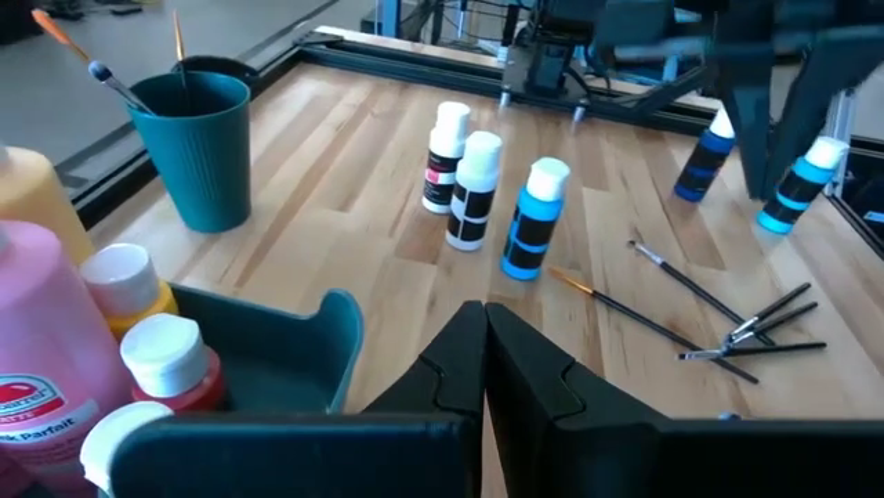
> The teal cup would end up on which side, left or right, if the picture were turned through 360°?
a. right
b. left
b.
> Is the blue bottle @ 542,194 the wrong answer to 'which is more to the right in this image, the blue bottle @ 542,194 or the teal cup?'
a. no
b. yes
a.
> Reading the picture downward from its upper edge, which comes last, the blue bottle @ 542,194 or the thin paintbrush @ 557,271?
a. the blue bottle
b. the thin paintbrush
b.
> Sweeping a ruler's edge top-to-bottom across the picture, which object does it meet first, the teal cup or the thin paintbrush?
a. the teal cup
b. the thin paintbrush
a.
